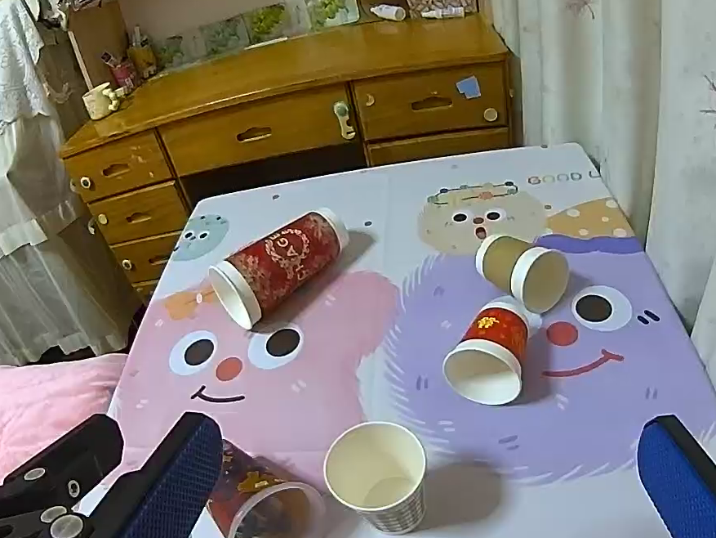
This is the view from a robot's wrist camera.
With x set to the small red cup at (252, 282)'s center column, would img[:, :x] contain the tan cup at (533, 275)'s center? No.
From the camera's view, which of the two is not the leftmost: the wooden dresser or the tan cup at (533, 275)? The tan cup.
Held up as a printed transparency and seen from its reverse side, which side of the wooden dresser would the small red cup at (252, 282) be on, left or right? Right.
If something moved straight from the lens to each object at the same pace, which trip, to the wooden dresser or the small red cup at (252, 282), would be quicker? The small red cup.
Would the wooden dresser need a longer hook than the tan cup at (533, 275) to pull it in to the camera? Yes.
